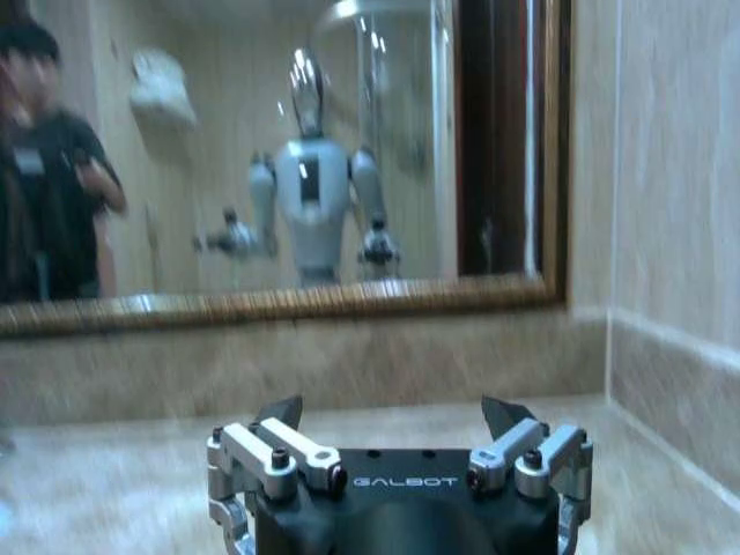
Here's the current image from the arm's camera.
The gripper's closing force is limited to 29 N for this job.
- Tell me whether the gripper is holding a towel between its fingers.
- No, there is no towel between the gripper's fingers.
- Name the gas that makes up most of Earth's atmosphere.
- Nitrogen
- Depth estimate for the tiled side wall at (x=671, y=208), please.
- Around 0.558 meters.
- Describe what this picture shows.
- A black and silver gripper is held over a stone-look counter, with a gold-framed mirror behind it reflecting a white humanoid robot and a person in dark clothes.
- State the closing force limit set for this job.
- 29 N
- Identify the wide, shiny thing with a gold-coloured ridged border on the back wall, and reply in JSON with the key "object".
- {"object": "mirror"}
